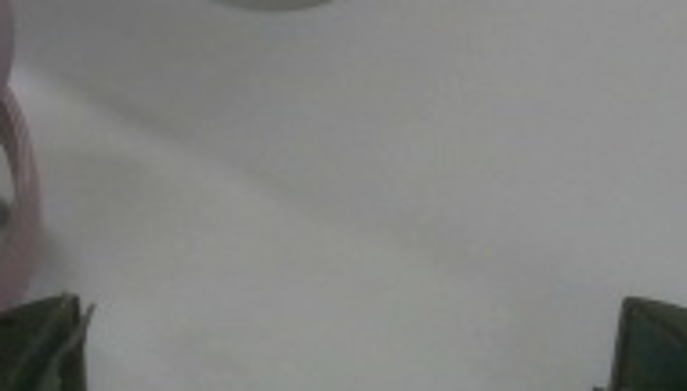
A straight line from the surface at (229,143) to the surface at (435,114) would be 49 mm long.
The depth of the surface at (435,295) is 156 mm.
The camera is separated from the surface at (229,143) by 183 mm.
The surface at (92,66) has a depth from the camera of 200 mm.
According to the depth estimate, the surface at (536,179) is 179 mm from the camera.
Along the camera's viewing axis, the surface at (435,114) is 192 mm out.
